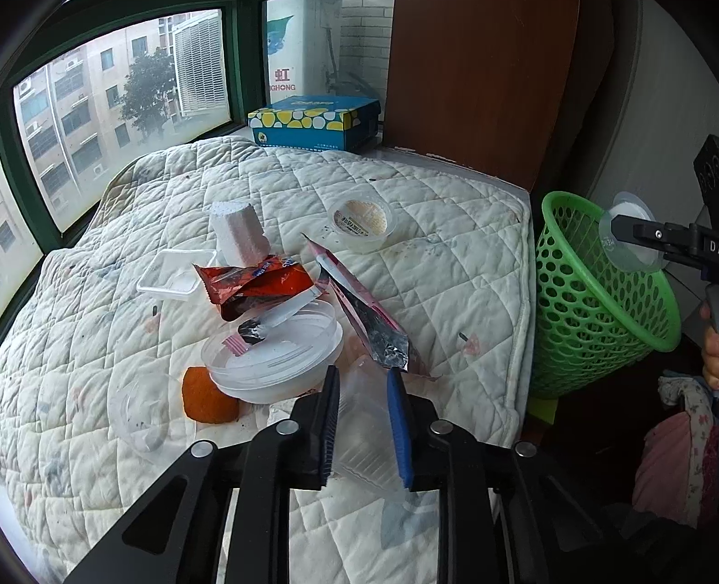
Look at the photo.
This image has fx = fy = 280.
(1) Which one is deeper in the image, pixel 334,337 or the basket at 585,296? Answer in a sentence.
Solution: Comparing how far the basket at 585,296 and pixel 334,337 are from the camera, the farther is the basket at 585,296.
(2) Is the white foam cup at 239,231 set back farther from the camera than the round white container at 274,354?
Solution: yes
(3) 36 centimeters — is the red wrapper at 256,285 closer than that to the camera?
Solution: yes
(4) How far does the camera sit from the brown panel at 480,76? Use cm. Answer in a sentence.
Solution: In this image, the depth of the brown panel at 480,76 is roughly 32.7 centimeters.
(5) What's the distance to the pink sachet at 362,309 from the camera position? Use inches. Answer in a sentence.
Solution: The pink sachet at 362,309 has a depth from the camera of 7.2 inches.
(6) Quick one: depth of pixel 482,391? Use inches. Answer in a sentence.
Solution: From the lens, pixel 482,391 is about 7.4 inches away.
